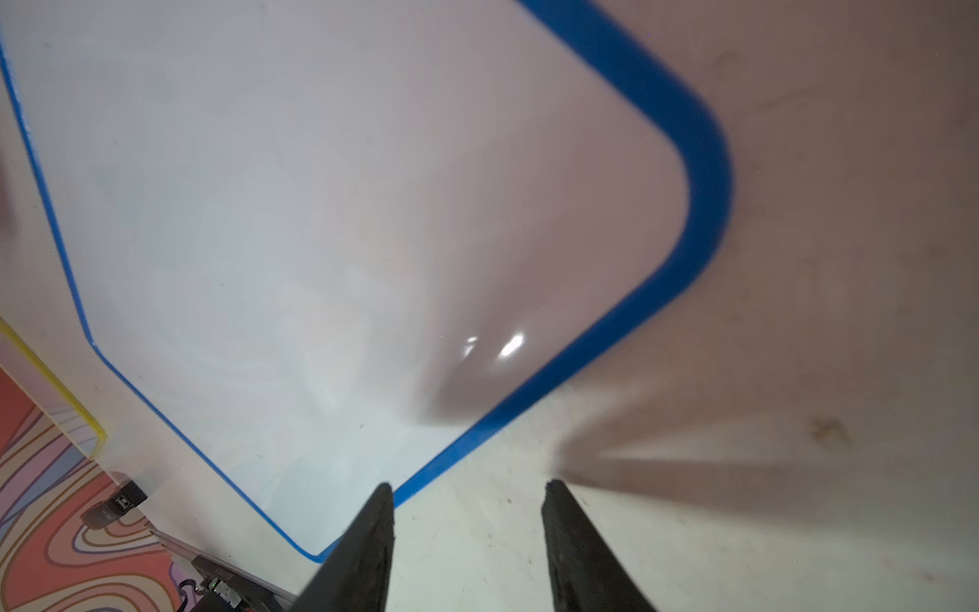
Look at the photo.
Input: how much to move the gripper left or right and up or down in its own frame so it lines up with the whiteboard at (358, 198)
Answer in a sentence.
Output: The gripper should go 3.0 cm left and 7.1 cm up.
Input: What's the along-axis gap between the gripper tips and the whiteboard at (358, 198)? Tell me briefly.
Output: 2.8 cm forward.
